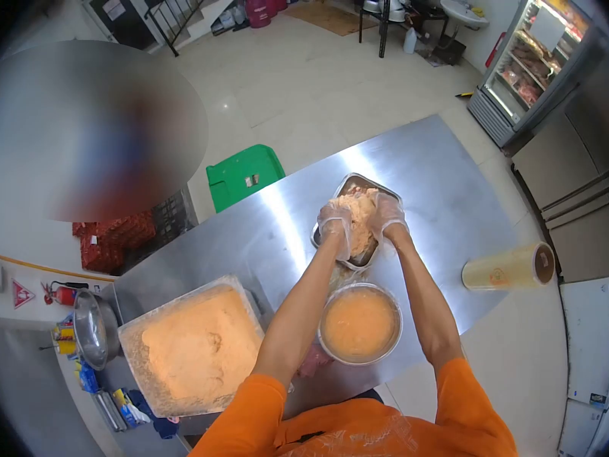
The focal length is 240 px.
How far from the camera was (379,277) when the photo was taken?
0.57 metres

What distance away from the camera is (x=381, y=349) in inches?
20.94

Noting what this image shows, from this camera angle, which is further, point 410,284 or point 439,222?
point 439,222

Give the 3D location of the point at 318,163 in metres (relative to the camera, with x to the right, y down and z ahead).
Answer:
(0.047, -0.217, 0.764)

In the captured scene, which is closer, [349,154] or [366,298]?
[366,298]

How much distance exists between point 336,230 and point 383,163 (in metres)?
0.38

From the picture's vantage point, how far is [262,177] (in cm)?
110.4

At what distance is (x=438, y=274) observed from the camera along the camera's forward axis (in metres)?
0.62

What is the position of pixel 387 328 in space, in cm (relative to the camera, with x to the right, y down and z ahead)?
(21.7, 26.4, 55.1)

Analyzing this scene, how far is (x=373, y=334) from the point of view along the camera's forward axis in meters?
0.55

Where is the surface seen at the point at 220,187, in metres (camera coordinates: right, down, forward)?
(-0.427, -0.205, 1.118)

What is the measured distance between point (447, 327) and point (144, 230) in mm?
1959

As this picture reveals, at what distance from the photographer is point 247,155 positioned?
3.758ft

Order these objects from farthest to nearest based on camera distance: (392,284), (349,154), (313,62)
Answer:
(313,62)
(349,154)
(392,284)

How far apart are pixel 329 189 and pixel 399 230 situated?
1.055ft

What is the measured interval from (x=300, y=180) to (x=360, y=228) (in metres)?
0.27

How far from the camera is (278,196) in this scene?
74.6cm

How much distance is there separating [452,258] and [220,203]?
3.362ft

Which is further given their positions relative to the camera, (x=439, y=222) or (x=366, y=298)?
(x=439, y=222)

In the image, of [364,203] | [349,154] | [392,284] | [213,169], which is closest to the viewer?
[392,284]

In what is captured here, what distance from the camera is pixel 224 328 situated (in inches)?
25.04

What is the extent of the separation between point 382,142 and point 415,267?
0.52 m

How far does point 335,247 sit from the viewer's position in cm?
47.3
